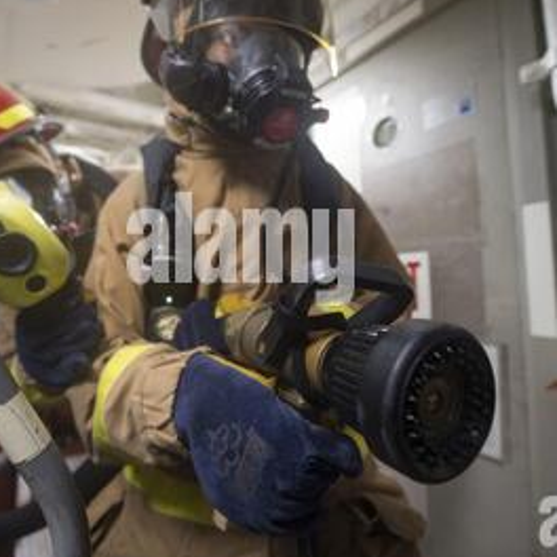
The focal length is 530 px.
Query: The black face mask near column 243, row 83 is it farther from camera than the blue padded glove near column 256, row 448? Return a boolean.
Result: true
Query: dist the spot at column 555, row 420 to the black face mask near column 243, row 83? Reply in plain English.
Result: The 3D distance between the spot at column 555, row 420 and the black face mask near column 243, row 83 comes to 0.747 meters.
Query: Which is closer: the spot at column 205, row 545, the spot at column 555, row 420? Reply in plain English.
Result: Out of the spot at column 205, row 545 and the spot at column 555, row 420, closest to the camera is the spot at column 205, row 545.
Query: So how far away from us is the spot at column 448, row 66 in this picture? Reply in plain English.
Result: The spot at column 448, row 66 is at a depth of 1.042 meters.
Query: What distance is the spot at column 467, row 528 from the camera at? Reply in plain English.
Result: The picture puts the spot at column 467, row 528 at a depth of 1.019 meters.
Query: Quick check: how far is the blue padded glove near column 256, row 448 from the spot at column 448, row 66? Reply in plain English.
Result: The spot at column 448, row 66 lies at a distance from the blue padded glove near column 256, row 448 of about 0.901 meters.
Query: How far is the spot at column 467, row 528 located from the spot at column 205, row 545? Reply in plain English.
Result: The spot at column 205, row 545 lies at a distance from the spot at column 467, row 528 of about 0.592 meters.
